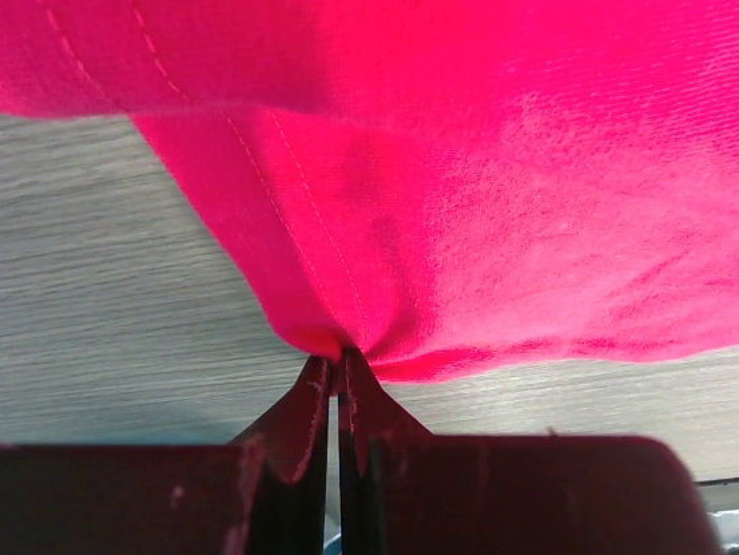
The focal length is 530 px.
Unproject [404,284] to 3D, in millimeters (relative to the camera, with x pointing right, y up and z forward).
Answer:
(8, -2, 121)

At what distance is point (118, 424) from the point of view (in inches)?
7.15

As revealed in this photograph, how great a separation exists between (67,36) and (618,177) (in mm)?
93

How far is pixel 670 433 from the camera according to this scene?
25.7 centimetres

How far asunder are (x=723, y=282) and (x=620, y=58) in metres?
0.082

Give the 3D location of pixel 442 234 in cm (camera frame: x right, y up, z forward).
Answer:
(1.5, 0.9, 10.8)

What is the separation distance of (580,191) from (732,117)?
0.086 ft

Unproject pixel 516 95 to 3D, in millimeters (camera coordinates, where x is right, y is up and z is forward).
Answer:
(23, 28, 82)

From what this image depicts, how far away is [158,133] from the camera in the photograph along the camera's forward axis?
0.270 feet

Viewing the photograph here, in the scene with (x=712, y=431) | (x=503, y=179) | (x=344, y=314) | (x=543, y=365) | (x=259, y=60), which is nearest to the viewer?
(x=259, y=60)

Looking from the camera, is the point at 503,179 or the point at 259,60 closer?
the point at 259,60

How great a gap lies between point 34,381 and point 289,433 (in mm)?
109

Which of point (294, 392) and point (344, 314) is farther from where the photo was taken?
point (344, 314)

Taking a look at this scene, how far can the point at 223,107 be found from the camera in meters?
0.080

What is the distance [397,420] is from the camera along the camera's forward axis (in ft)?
0.295

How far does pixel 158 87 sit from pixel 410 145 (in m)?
0.040

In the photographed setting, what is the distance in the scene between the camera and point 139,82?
0.238 ft

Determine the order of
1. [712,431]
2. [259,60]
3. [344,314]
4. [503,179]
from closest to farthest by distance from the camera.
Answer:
[259,60] → [503,179] → [344,314] → [712,431]

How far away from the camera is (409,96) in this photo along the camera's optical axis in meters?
0.080

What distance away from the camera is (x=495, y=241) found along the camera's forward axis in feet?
0.369

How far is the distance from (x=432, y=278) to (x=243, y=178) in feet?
0.160

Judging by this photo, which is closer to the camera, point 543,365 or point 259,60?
point 259,60

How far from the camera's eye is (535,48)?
0.251 ft
